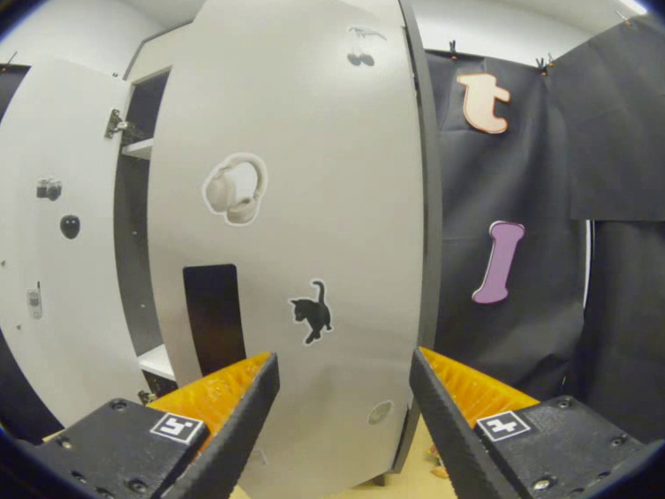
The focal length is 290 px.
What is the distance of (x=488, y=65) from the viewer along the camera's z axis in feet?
2.309

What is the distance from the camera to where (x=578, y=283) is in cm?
71.8

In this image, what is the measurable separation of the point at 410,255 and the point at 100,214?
45.2cm

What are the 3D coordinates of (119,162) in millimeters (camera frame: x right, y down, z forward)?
(-363, -166, 361)

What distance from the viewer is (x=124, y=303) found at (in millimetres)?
399

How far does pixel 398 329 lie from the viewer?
296 millimetres

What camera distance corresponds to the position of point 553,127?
68.7cm

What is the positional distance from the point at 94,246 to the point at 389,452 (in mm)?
587

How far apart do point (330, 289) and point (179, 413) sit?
0.639 feet

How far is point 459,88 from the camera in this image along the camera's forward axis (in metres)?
0.746

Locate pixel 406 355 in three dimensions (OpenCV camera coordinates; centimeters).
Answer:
(8.7, 14.2, 30.6)

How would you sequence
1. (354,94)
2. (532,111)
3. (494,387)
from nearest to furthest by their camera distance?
(494,387)
(354,94)
(532,111)

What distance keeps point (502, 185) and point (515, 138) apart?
205mm

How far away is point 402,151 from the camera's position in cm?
27.2

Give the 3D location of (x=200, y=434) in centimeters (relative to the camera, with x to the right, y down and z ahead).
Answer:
(-4.5, 7.0, 6.8)

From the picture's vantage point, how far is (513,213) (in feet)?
2.499

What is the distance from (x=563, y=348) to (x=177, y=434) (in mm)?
1194

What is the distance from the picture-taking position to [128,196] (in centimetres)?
39.9

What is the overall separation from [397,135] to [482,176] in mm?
655

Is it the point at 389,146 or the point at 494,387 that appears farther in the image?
the point at 389,146

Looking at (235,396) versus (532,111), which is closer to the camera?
(235,396)

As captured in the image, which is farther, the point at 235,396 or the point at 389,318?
the point at 389,318

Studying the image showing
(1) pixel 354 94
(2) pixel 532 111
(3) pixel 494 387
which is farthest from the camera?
(2) pixel 532 111
